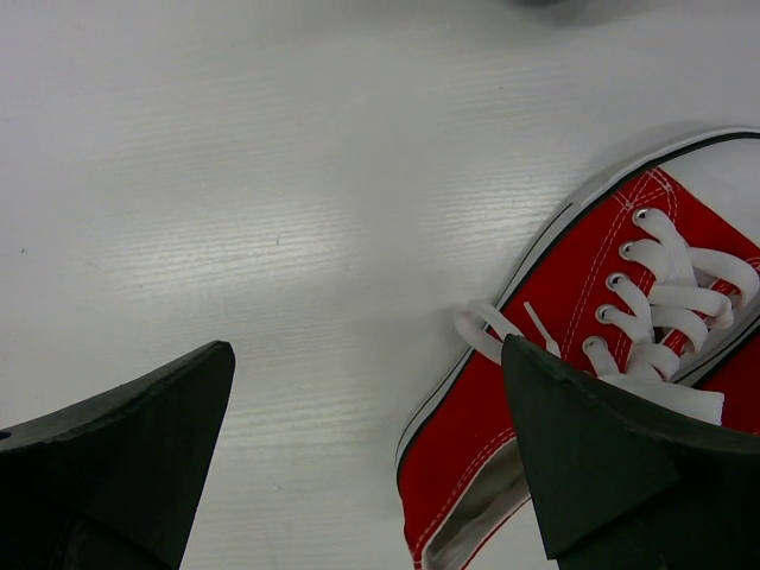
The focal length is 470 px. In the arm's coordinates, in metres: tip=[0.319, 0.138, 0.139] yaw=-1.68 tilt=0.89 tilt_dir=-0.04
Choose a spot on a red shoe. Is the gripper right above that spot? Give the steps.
Red shoe: at (634, 270)
Where the gripper would land: (391, 326)
Offset right in the picture ≈ 0.111 m
Offset up in the picture ≈ 0.027 m
Picture right, in the arm's axes = (cos(yaw), sin(yaw)) = (cos(-1.68), sin(-1.68)) = (-0.109, -0.994)
Picture up, in the arm's axes = (-sin(yaw), cos(yaw)) = (0.994, -0.109)
Move = offset right * picture right + offset up * picture up = 0.111 * (-0.109, -0.994) + 0.027 * (0.994, -0.109) = (0.015, -0.113) m
New position = tip + move = (0.319, 0.138) + (0.015, -0.113) = (0.334, 0.025) m
Distance to move = sqrt(0.015^2 + (-0.113)^2) = 0.114 m
Lined up (within 0.02 m)? 0.114 >= 0.02, so no
